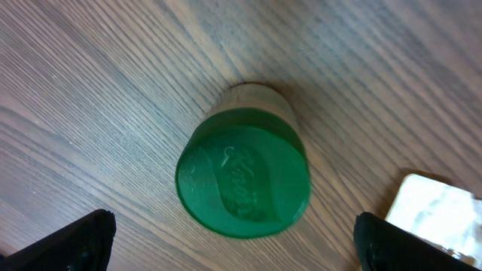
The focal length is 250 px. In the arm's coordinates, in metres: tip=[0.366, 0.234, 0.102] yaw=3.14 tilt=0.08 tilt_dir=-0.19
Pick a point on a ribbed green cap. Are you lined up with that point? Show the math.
Ribbed green cap: at (243, 176)
Going straight down, the gripper lands at: (242, 190)
Gap right in the picture ≈ 0.000 m
Gap up in the picture ≈ 0.008 m
Picture right, in the arm's axes = (cos(yaw), sin(yaw)) = (cos(3.14), sin(3.14)) = (-1.000, 0.002)
Picture up, in the arm's axes = (-sin(yaw), cos(yaw)) = (-0.002, -1.000)
Move = gap right × picture right + gap up × picture up = 0.000 × (-1.000, 0.002) + 0.008 × (-0.002, -1.000) = (0.000, -0.008) m
Goal = tip + move = (0.366, 0.234) + (0.000, -0.008) = (0.366, 0.226) m
Distance to move = √(0.000² + (-0.008)²) = 0.008 m
Lined up (within 0.02 m)? 0.008 < 0.02, so yes
